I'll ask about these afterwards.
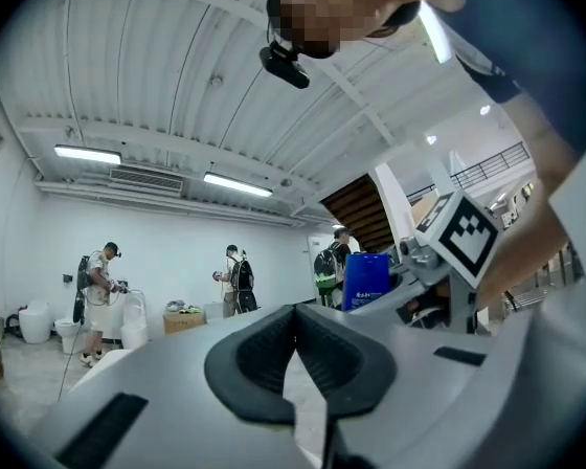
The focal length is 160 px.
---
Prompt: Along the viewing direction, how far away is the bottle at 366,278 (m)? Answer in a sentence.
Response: The camera is 0.16 m from the bottle at 366,278.

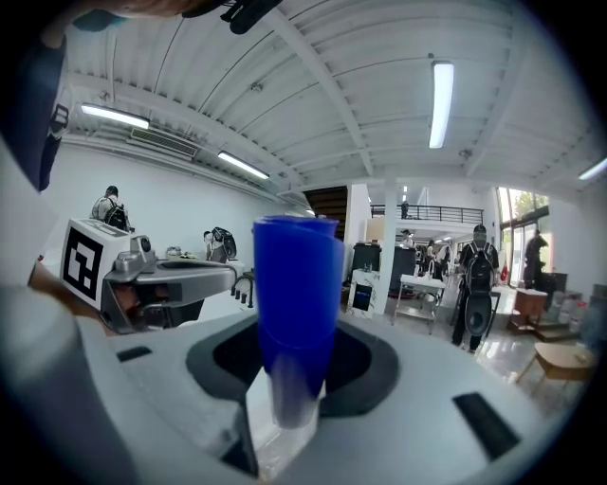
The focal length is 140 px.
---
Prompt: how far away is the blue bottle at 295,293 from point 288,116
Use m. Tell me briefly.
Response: Looks like 2.37 m.

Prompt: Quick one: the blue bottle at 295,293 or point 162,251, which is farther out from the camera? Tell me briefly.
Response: Point 162,251.

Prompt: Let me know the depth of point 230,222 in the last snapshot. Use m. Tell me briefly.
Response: Estimated at 3.81 m.

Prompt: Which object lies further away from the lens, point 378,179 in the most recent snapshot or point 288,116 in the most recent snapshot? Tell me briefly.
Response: Point 378,179 in the most recent snapshot.

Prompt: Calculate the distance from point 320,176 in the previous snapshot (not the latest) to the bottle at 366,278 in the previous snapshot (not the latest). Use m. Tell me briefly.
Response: approx 3.17 m

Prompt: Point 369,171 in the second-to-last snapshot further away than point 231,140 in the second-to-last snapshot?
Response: Yes

